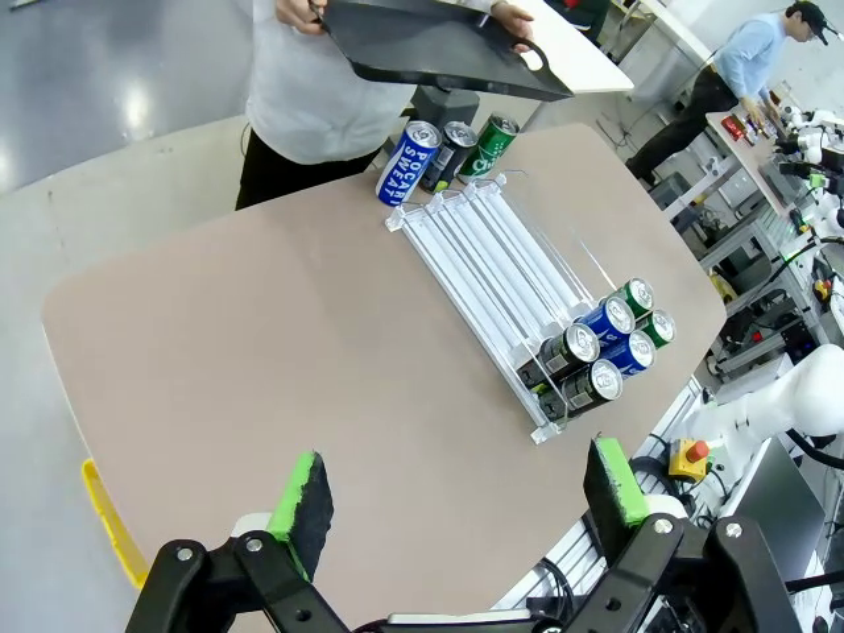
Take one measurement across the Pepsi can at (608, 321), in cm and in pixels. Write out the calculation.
Real size ≈ 5.1 cm
Endpoints: (597, 308), (622, 339)
Apparent size = √((622 − 597)² + (339 − 308)²) = 40 px
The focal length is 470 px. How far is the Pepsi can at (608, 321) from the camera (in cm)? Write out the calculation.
Distance from the camera = focal length × real size ÷ apparent size = 470 × 5.1 ÷ 40 = 59.9 cm
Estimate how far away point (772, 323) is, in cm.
221.9
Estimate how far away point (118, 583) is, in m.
1.014
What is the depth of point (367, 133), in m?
0.785
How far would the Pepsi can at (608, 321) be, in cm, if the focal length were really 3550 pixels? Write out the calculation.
Distance from the camera = focal length × real size ÷ apparent size = 3550 × 5.1 ÷ 40 = 452.6 cm
